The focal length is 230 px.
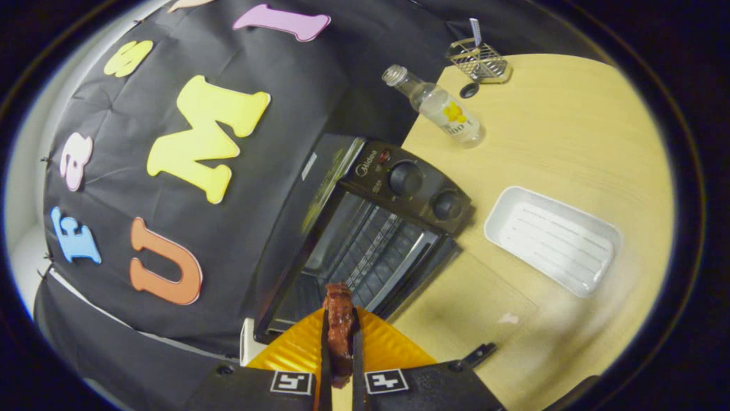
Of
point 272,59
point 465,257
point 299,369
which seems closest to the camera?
point 299,369

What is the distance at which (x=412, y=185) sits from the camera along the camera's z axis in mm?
226

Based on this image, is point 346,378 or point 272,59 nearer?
point 346,378

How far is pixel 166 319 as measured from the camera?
0.46m

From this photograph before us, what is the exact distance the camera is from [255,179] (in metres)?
0.51

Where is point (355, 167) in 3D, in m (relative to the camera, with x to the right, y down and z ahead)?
(-0.008, -0.038, 0.197)

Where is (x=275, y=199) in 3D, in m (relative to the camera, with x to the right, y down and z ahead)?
(-0.225, -0.020, 0.536)

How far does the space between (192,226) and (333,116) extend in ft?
1.61

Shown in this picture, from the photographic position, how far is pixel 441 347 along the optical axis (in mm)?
247

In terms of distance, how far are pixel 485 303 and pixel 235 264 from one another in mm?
596

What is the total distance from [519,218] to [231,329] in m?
0.86

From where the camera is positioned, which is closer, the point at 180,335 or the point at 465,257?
the point at 465,257

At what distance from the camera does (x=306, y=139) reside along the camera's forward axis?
1.714 ft

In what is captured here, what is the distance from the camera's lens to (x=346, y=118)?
0.54 metres

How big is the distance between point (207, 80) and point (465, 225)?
0.69 meters

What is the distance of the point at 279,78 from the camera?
454 millimetres

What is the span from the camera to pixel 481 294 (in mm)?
241

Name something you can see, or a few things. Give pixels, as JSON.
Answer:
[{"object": "black electric oven", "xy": [369, 238]}, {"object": "wire basket", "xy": [479, 59]}, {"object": "clear bottle", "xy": [436, 109]}, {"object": "white tray", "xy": [552, 240]}]
